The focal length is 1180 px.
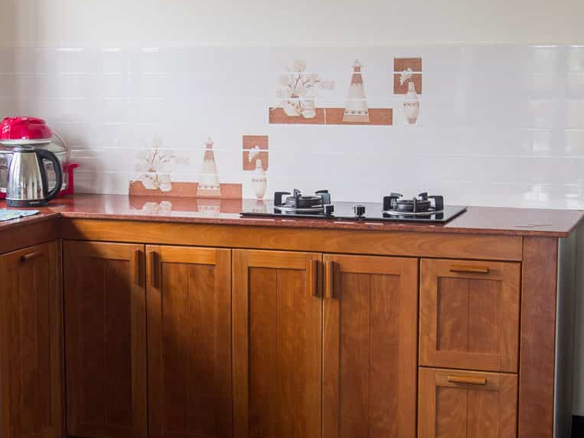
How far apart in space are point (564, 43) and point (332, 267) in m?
1.21

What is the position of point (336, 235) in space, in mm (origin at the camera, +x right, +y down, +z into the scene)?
(154, 56, 4095)

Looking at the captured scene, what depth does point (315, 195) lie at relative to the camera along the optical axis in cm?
449

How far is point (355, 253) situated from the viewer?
13.4 feet

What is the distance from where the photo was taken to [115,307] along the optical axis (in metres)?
4.39

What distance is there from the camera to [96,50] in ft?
16.2

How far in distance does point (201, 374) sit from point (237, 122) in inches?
41.9

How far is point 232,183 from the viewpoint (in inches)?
189

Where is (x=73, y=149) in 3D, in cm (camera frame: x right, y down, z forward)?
(-93, -30, 500)

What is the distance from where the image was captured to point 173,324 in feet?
14.2

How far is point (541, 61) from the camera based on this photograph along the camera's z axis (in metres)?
4.41

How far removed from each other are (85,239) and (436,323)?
4.40ft

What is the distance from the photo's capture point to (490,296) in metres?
3.98

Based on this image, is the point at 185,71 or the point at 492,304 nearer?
the point at 492,304

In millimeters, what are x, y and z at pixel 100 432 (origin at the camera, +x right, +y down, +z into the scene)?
(-731, 814, 4462)

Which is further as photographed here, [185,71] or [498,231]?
[185,71]

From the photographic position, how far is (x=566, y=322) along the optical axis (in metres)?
4.25

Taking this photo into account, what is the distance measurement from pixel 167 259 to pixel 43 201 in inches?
23.8

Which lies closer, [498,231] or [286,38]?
[498,231]

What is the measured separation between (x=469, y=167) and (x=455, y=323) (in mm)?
749

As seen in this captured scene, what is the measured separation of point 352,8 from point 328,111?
0.41 m
